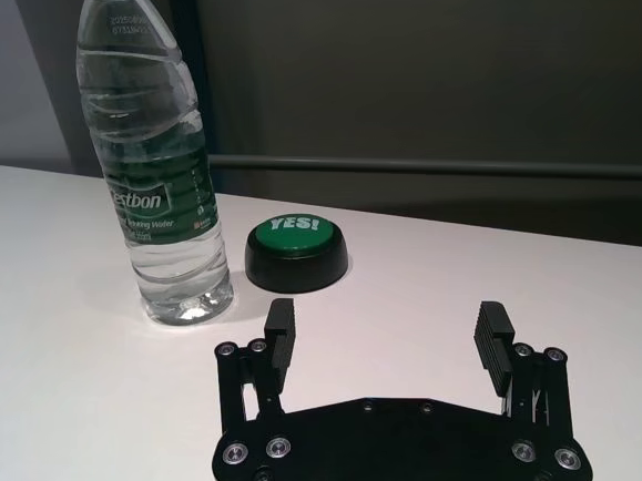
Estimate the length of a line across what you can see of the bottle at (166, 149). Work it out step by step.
Actual span ≈ 5.9 cm
Edge pixels: (101, 163), (205, 142)
Apparent span = √((205 - 101)² + (163 - 142)²) = 106 px
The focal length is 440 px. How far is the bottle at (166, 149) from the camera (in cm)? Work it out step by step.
Distance from the camera = focal length · actual span / apparent span = 440 · 5.9 / 106 = 24.5 cm
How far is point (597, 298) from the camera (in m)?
0.333
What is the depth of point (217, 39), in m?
0.840
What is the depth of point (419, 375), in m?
0.266
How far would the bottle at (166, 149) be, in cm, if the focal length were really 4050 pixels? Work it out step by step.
Distance from the camera = focal length · actual span / apparent span = 4050 · 5.9 / 106 = 225.4 cm
